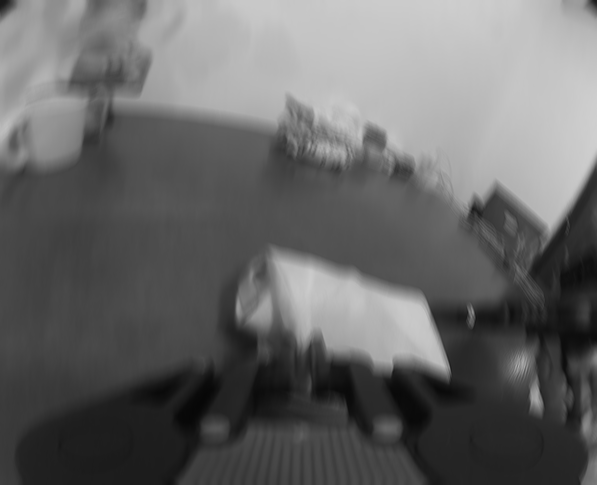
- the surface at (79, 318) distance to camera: 15 centimetres
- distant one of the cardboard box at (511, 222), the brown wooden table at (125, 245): the cardboard box
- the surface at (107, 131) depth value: 38 centimetres
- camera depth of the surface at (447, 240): 59 centimetres
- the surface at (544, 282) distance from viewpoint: 142 centimetres
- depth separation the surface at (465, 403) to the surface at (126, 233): 17 centimetres
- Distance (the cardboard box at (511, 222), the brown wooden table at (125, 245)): 164 centimetres
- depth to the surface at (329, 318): 16 centimetres
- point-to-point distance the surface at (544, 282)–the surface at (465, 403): 209 centimetres
